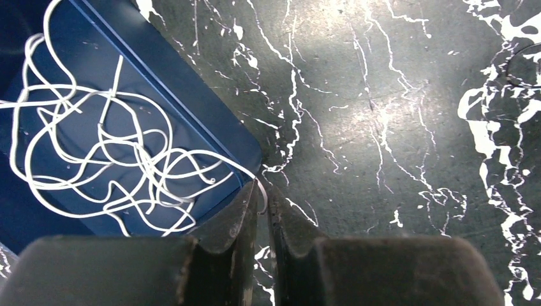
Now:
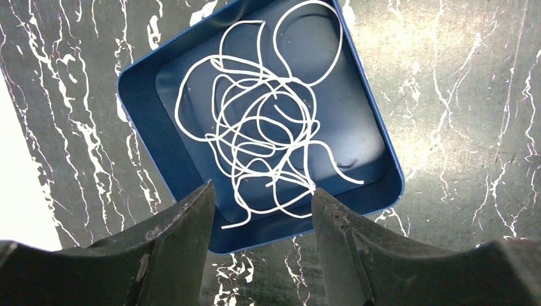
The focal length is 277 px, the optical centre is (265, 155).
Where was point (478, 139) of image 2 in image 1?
[342, 91]
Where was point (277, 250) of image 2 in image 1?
hidden
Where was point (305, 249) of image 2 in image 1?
hidden
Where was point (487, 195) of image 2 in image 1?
[381, 151]
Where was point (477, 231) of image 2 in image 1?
[388, 196]
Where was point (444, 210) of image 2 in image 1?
[342, 183]
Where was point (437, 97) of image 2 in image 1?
[276, 56]
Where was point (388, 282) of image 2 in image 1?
on the gripper
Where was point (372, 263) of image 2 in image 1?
on the gripper
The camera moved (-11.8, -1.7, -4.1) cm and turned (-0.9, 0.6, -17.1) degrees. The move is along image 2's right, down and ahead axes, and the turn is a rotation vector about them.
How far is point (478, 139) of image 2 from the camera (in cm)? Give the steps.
Same point in image 1: (342, 91)
Lens distortion: small
With the camera's turn undone = (342, 91) rotated by (0.9, -0.6, 17.1) degrees = (355, 112)
Disparity in x = 355 - 478 = -123 px
Pixels from centre = 355 - 265 = 90 px
Depth = (focal length × move right - pixels from centre × move ahead) / disparity = (277 × (-11.8) - 90 × (-4.1)) / (-123) = (-3268.6 - (-369)) / (-123) = -2899.6 / (-123) = 23.6 cm
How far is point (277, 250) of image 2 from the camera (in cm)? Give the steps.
Same point in image 1: hidden, so can't triangulate
Depth ≈ 31.0 cm
